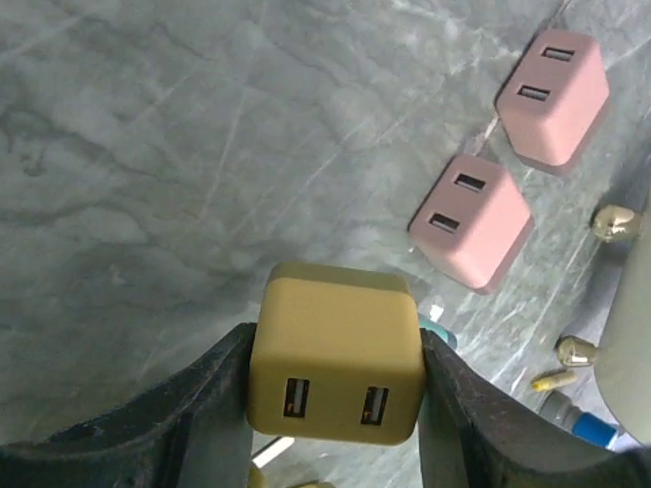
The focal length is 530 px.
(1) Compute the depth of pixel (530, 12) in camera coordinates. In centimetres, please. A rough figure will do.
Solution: approx. 20cm
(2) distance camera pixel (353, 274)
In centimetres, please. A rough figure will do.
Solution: approx. 14cm
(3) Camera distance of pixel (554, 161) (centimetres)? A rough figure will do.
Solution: approx. 22cm
